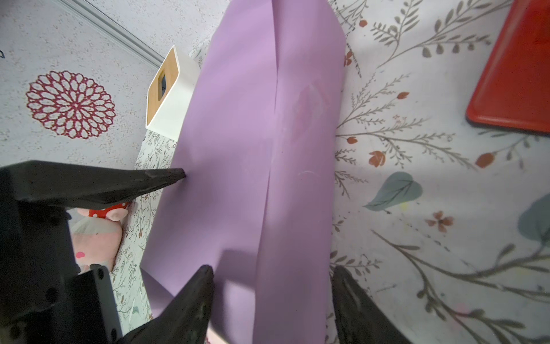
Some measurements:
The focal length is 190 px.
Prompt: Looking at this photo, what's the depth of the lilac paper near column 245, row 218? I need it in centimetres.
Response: 9.6

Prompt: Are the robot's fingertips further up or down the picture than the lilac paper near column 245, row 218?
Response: down

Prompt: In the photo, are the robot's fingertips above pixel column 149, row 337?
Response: yes

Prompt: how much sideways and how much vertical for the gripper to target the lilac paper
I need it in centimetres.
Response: left: 1.4 and up: 2.4

